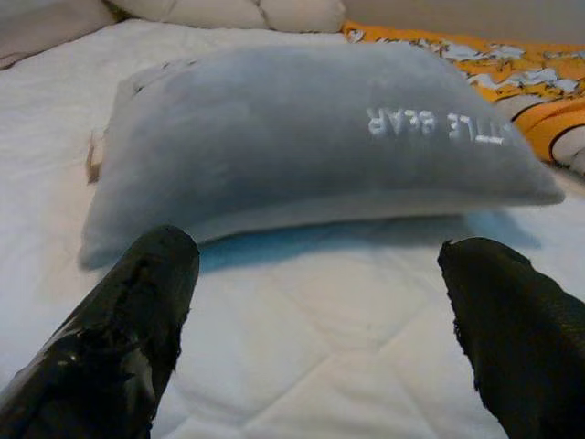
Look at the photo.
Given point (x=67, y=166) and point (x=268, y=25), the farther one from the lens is point (x=268, y=25).
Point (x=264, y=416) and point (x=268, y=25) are 116 cm apart.
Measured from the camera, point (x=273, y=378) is 27 cm away.
